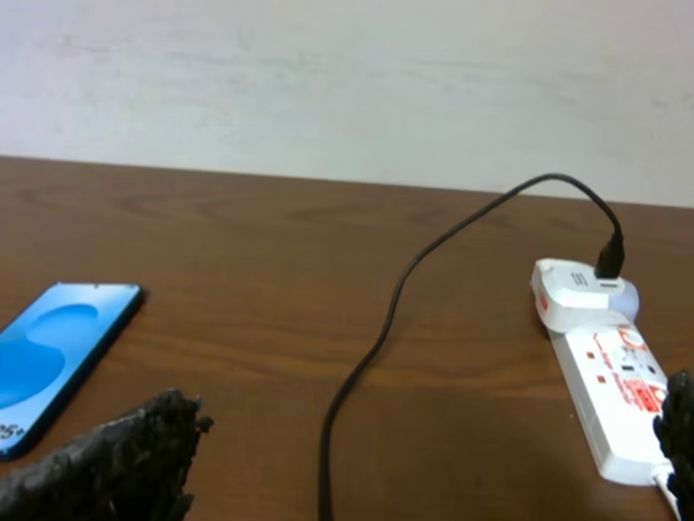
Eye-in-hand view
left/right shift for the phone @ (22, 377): left by 24.8 centimeters
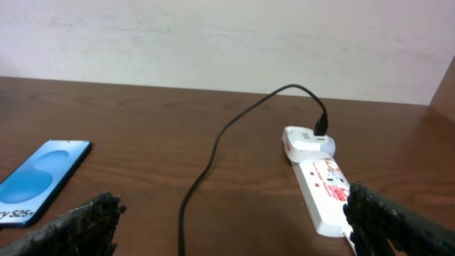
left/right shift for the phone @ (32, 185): left by 24.8 centimeters
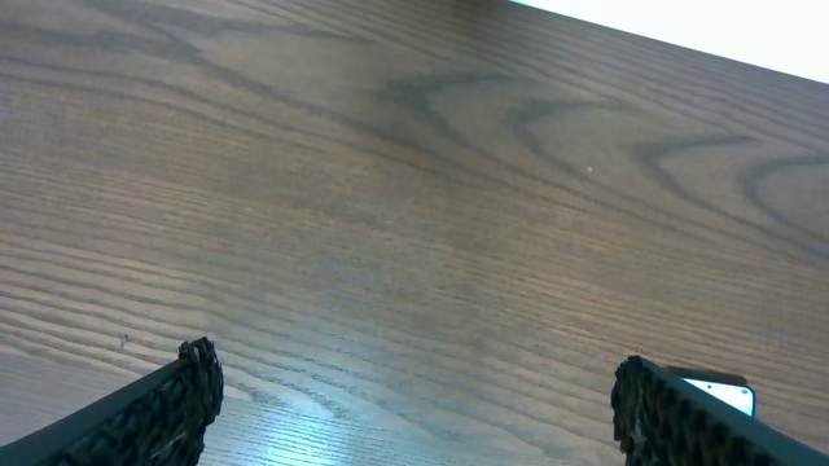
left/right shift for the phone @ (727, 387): right by 24.2 centimeters
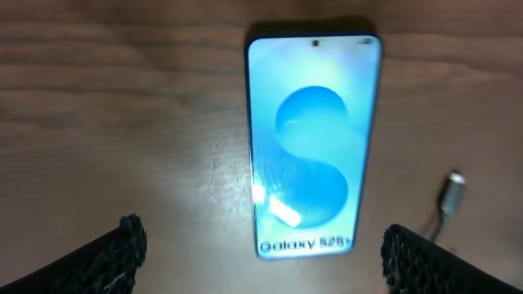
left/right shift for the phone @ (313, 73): right by 2.8 centimeters
